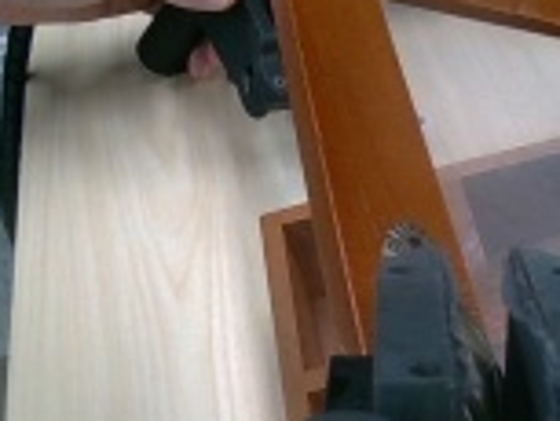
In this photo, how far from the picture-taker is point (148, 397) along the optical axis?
11.91 inches

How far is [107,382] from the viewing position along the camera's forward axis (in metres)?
0.31

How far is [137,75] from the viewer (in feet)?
1.38

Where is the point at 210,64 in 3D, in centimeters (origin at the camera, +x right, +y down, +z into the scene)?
(-3.0, -6.6, 38.0)

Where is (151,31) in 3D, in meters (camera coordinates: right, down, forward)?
(-0.058, -0.084, 0.397)

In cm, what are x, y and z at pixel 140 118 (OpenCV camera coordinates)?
(-6.4, -4.3, 39.8)

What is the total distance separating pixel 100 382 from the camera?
1.025 ft

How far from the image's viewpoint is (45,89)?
0.43 meters

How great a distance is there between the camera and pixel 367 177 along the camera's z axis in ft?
0.53

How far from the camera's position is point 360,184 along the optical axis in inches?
6.18

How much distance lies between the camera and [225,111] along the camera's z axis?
1.272ft

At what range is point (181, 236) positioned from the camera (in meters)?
0.35

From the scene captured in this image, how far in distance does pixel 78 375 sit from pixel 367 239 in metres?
0.21
